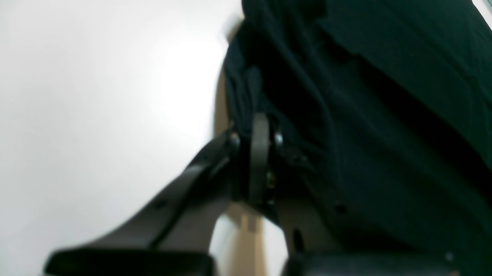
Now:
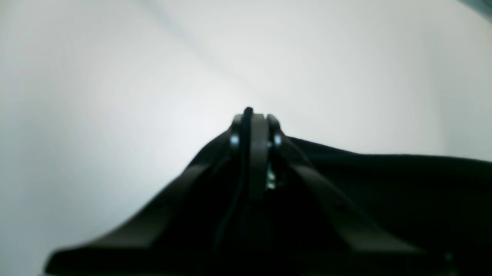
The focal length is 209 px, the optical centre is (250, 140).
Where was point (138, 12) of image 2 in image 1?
out of view
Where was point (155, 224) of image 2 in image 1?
on the gripper
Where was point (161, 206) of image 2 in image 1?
on the gripper
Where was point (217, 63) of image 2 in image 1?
out of view
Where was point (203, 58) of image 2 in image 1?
out of view
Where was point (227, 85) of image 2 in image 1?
out of view
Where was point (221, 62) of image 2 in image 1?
out of view
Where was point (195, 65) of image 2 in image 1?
out of view
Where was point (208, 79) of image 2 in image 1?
out of view
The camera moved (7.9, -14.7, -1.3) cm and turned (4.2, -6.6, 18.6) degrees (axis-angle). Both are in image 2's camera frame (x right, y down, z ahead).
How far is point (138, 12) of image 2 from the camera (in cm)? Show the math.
In image 1: out of view, so can't triangulate
Estimated depth ≈ 19.9 cm
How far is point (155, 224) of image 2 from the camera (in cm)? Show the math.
In image 1: it moves with the camera, so can't triangulate
Estimated depth ≈ 5.5 cm
